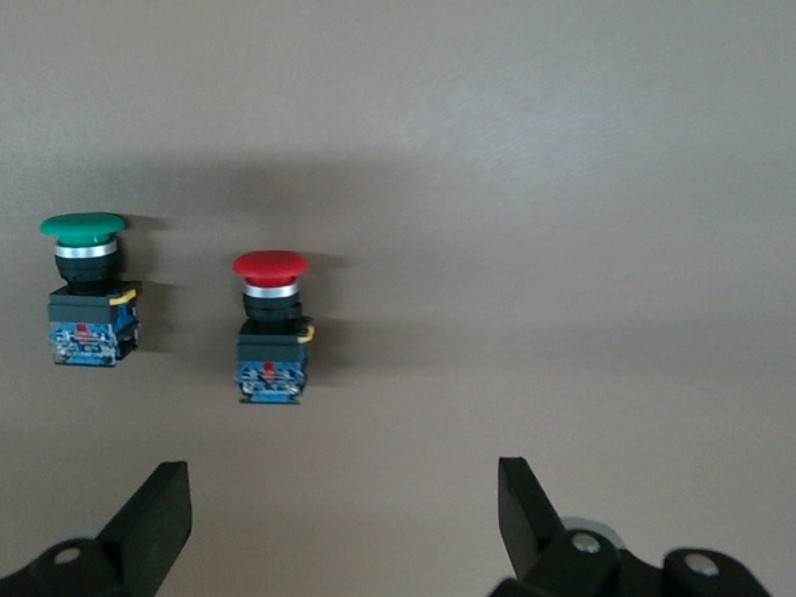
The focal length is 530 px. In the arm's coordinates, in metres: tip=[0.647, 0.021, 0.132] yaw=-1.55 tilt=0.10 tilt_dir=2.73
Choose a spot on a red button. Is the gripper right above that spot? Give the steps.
Red button: at (271, 323)
Spot straight below the gripper: (367, 330)
Gap right in the picture ≈ -0.049 m
Gap up in the picture ≈ 0.012 m
Picture right, in the arm's axes = (cos(yaw), sin(yaw)) = (cos(-1.55), sin(-1.55)) = (0.021, -1.000)
Picture up, in the arm's axes = (-sin(yaw), cos(yaw)) = (1.000, 0.021)
Move = gap right · picture right + gap up · picture up = -0.049 · (0.021, -1.000) + 0.012 · (1.000, 0.021) = (0.011, 0.049) m
Goal = tip + move = (0.647, 0.021) + (0.011, 0.049) = (0.658, 0.070) m
Length of the move = √(0.011² + 0.049²) = 0.050 m
Lined up (within 0.02 m)? 0.050 ≥ 0.02, so no
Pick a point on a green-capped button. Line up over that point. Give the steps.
Green-capped button: at (84, 289)
Spot straight below the gripper: (367, 330)
Gap right in the picture ≈ -0.147 m
Gap up in the picture ≈ 0.032 m
Picture right, in the arm's axes = (cos(yaw), sin(yaw)) = (cos(-1.55), sin(-1.55)) = (0.021, -1.000)
Picture up, in the arm's axes = (-sin(yaw), cos(yaw)) = (1.000, 0.021)
Move = gap right · picture right + gap up · picture up = -0.147 · (0.021, -1.000) + 0.032 · (1.000, 0.021) = (0.029, 0.148) m
Goal = tip + move = (0.647, 0.021) + (0.029, 0.148) = (0.676, 0.169) m
Length of the move = √(0.029² + 0.148²) = 0.151 m
Already lined up (within 0.02 m)? 0.151 ≥ 0.02, so no
